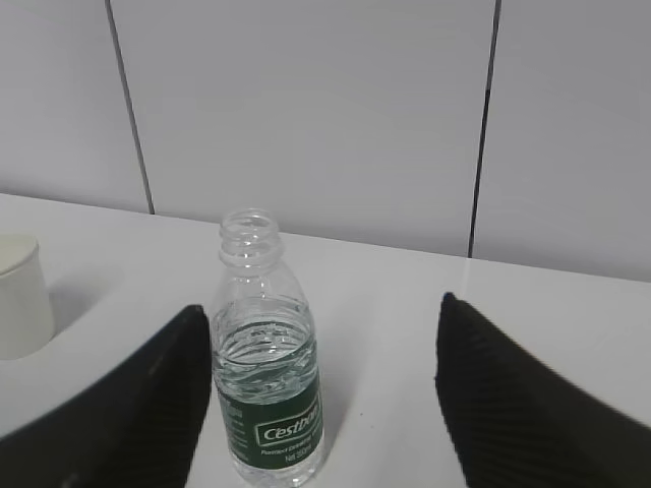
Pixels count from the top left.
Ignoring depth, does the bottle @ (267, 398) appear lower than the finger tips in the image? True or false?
true

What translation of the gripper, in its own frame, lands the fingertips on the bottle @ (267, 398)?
2.8 cm to the left, 12.2 cm down and 10.7 cm forward

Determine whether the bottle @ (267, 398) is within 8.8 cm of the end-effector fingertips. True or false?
false

